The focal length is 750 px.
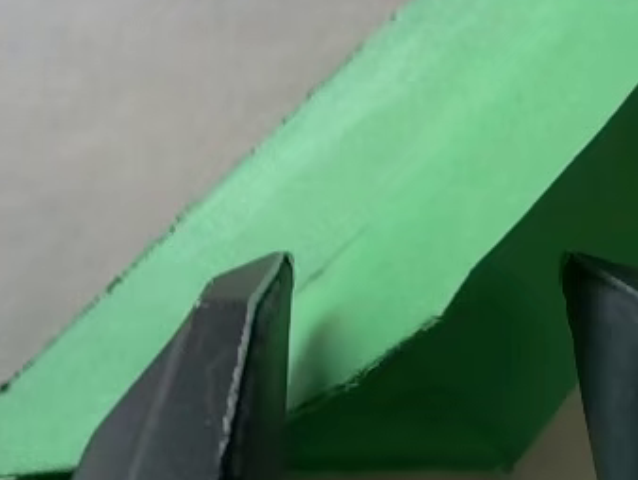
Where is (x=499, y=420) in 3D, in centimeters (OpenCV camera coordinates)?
(2.6, 2.6, 10.6)

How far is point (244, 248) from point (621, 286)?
70mm

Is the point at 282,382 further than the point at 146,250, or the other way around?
the point at 146,250

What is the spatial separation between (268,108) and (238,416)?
88 mm

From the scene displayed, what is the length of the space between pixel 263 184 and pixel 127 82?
0.116 ft

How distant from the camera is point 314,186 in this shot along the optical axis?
13.5 cm

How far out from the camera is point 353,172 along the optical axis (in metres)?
0.135

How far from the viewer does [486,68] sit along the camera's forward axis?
13.6 centimetres

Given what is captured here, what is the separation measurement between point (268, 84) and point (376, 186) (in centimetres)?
3.1

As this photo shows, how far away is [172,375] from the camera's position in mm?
68

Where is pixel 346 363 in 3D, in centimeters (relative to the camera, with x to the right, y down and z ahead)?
(0.4, 1.7, 10.4)

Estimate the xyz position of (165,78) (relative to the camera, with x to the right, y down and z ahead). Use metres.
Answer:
(-0.030, -0.031, 0.146)

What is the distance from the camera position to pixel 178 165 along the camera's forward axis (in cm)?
13.8

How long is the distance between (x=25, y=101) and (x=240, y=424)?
0.106m

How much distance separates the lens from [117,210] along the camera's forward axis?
0.136 metres

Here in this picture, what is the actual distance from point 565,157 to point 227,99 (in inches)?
2.67

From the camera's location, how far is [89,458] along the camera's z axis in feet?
0.208

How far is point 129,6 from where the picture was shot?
153 mm

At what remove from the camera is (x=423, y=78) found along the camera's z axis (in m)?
0.140
